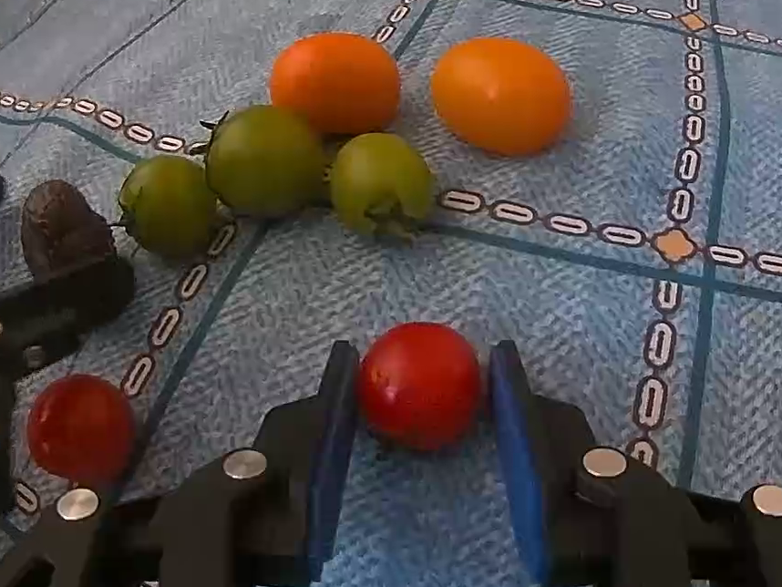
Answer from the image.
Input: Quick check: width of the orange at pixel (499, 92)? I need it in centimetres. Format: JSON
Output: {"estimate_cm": 4.3}
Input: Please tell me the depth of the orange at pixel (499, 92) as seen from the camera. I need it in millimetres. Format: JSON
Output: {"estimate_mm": 158}
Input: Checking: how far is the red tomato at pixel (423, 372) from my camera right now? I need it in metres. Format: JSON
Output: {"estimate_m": 0.107}
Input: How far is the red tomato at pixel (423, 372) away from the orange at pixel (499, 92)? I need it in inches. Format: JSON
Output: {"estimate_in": 3.4}
